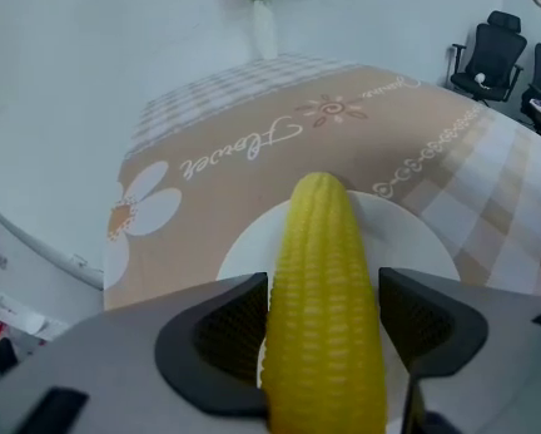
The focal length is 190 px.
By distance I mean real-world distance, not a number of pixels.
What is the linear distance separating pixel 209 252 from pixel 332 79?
0.389 metres

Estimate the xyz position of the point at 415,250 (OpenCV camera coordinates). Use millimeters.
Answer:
(98, 27, 108)

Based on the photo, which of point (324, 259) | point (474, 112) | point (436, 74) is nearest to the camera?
point (324, 259)

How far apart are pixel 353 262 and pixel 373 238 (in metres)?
0.050

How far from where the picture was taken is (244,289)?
7.9 centimetres

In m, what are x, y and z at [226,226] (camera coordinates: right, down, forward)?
(-0.041, 0.009, 0.179)

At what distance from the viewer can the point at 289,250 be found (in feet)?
0.339

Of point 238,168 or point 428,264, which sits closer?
point 428,264

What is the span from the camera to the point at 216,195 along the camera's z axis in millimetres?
206

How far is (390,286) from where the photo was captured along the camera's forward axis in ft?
0.238

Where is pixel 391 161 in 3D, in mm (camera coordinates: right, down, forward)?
(122, -55, 161)

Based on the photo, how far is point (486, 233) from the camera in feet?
0.304

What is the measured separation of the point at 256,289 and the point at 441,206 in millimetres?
159

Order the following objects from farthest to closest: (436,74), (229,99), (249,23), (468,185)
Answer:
(436,74) > (249,23) > (229,99) > (468,185)

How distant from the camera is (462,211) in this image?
0.360 ft

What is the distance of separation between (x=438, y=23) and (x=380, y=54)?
0.608 metres

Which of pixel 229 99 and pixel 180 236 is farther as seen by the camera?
pixel 229 99

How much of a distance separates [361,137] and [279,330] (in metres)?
0.210

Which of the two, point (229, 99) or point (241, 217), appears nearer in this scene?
point (241, 217)

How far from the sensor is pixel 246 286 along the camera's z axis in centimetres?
8.2

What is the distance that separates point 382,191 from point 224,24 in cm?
72.3

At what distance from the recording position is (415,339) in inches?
2.17

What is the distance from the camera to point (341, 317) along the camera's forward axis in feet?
0.235
